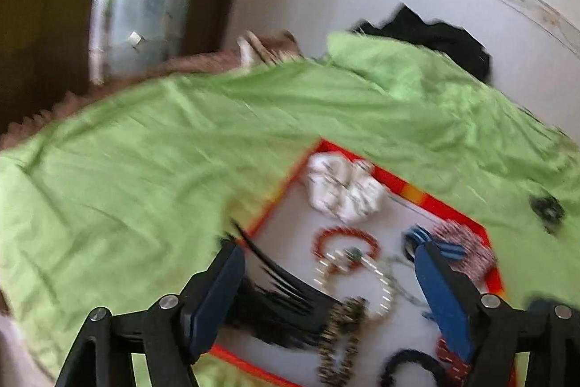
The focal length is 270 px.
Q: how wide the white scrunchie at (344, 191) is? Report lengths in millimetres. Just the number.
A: 79
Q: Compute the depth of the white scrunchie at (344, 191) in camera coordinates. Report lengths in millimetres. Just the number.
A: 274
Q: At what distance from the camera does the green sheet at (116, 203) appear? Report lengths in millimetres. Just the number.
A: 182
